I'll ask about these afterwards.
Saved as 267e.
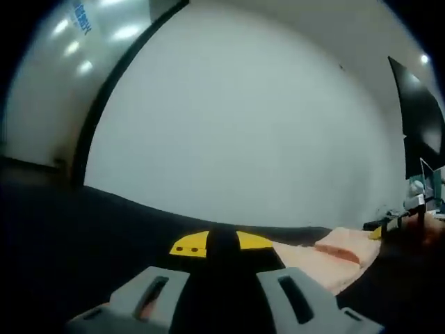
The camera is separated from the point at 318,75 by 80.6 cm.
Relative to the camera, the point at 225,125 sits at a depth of 60.6 cm.
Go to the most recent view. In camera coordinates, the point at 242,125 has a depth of 62.4 cm.
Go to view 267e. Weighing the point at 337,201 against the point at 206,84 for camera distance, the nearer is the point at 206,84.
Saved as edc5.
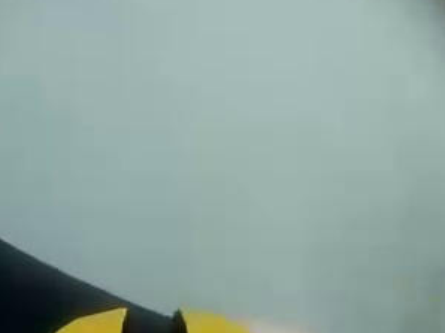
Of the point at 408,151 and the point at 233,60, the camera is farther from the point at 408,151.
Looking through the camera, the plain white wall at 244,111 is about 66.4 cm away.
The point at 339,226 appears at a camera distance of 71.6 cm.
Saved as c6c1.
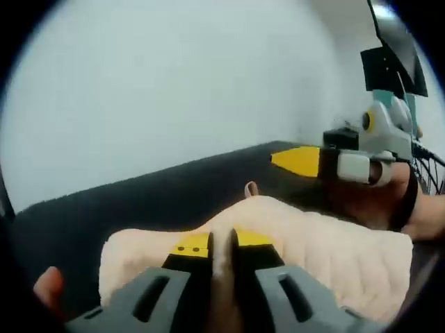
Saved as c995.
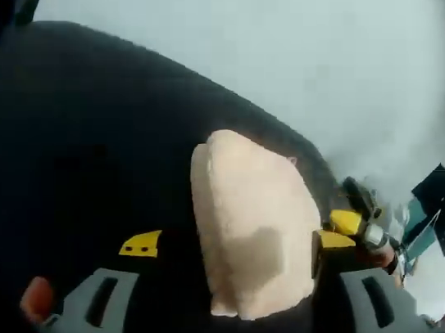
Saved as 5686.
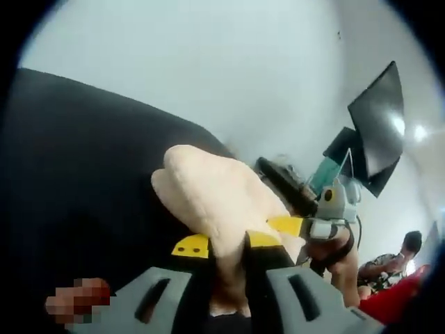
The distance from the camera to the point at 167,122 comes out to 44.5 cm.
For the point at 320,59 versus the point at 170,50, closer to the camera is the point at 170,50.
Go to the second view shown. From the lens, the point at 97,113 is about 54.7 cm away.
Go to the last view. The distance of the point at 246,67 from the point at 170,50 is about 34.7 cm.
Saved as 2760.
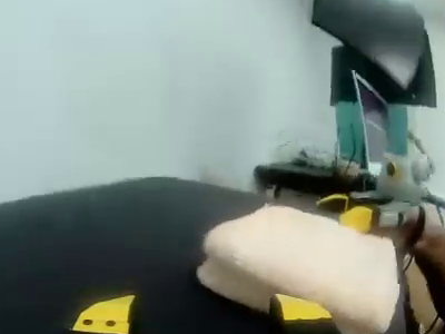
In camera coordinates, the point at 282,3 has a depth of 119.5 cm.
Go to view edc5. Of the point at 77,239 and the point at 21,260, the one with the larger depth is the point at 77,239.
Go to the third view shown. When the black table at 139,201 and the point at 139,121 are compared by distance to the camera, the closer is the black table at 139,201.
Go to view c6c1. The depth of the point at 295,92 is 62.0 cm.
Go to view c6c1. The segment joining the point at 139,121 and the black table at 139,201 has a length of 21.7 cm.
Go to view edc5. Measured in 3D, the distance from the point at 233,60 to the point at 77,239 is 49.2 cm.
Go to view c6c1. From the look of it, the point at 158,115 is 34.5 cm from the camera.
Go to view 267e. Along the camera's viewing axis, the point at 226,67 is 63.7 cm out.
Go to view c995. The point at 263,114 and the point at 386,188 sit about 143.3 cm from each other.
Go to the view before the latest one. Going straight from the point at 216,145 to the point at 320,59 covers 94.8 cm.
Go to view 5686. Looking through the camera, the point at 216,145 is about 60.4 cm away.
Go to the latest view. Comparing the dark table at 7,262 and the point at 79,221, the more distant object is the point at 79,221.
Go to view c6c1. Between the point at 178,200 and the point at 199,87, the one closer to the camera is the point at 178,200.
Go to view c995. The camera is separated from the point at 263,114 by 50.5 cm.
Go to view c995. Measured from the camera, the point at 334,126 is 62.6 cm away.
